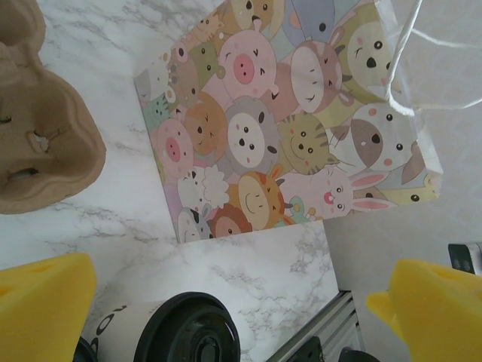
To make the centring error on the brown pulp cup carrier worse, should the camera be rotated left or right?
right
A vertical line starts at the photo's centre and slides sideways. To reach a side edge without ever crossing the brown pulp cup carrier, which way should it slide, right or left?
right
